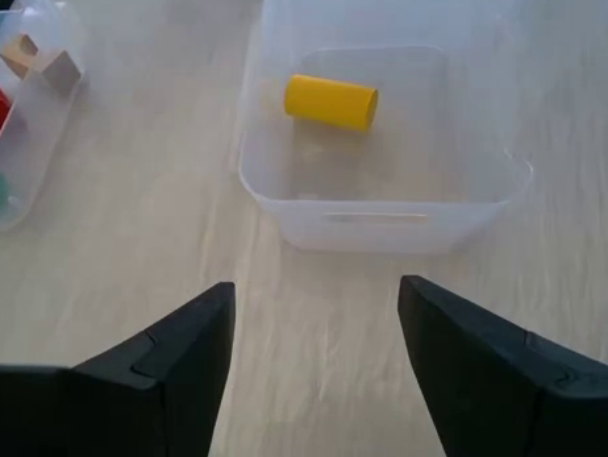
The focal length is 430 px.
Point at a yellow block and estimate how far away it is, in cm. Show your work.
Location: (325, 100)
Edge pixels: (286, 93), (374, 110)
Size in the image = √((374 − 286)² + (110 − 93)²) = 90 px
Actual size ≈ 6.2 cm
Distance = focal length × actual size / size in the image = 430 × 6.2 / 90 = 29.6 cm
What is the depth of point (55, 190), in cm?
33.6
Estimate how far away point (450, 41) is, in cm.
33.0
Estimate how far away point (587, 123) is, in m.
0.28
